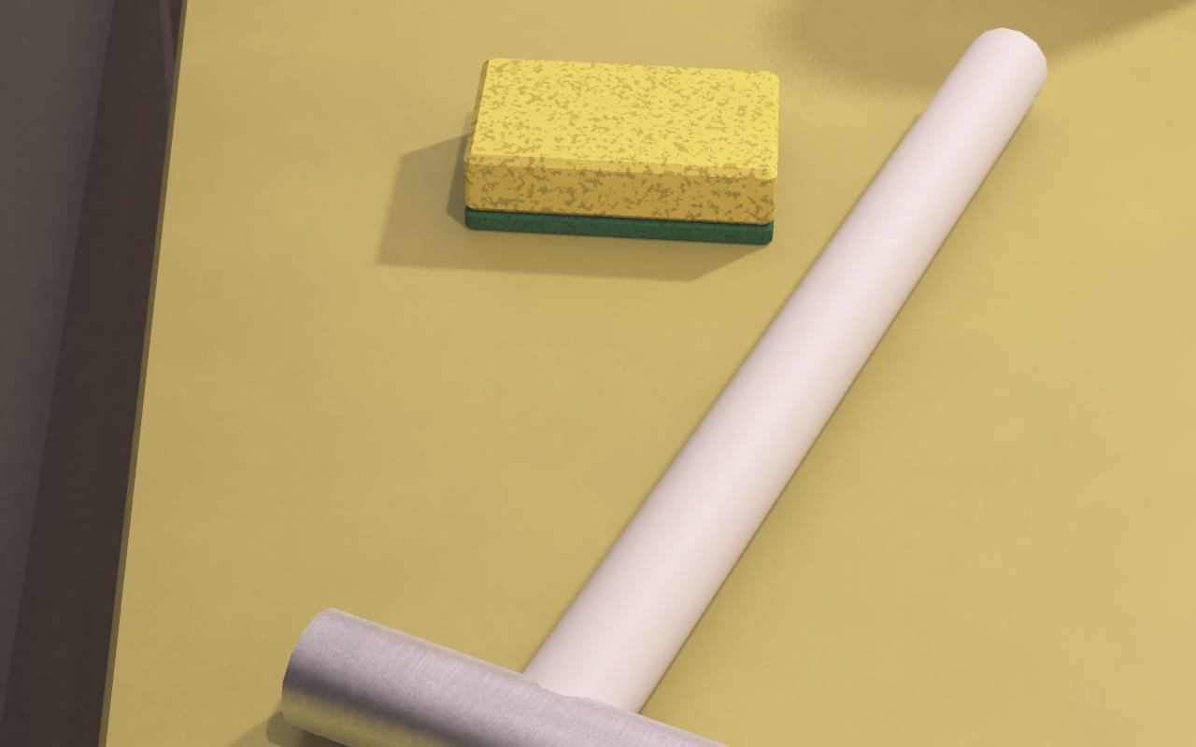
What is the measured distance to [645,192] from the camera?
0.69 m

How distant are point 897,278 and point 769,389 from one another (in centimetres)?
6.7

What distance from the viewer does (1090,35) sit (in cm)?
79.0

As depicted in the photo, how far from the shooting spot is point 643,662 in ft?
1.76

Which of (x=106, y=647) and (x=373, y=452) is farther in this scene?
(x=106, y=647)

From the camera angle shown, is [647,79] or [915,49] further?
[915,49]

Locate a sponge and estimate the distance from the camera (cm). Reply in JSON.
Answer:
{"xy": [623, 151], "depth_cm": 68.7}

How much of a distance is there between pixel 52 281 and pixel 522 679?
0.23 metres

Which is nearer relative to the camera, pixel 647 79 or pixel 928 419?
pixel 928 419

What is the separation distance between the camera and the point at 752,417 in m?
0.59

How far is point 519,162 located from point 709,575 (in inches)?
6.56

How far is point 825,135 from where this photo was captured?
2.429ft

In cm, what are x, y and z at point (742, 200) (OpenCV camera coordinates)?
(3.9, -4.7, 68.5)

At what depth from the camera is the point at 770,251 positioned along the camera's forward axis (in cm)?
69.2

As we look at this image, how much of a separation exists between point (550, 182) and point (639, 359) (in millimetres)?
64

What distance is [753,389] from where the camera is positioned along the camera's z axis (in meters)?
0.60

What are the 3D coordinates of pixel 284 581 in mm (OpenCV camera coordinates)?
(-73, 48, 582)

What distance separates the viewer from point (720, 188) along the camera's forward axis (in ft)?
2.24
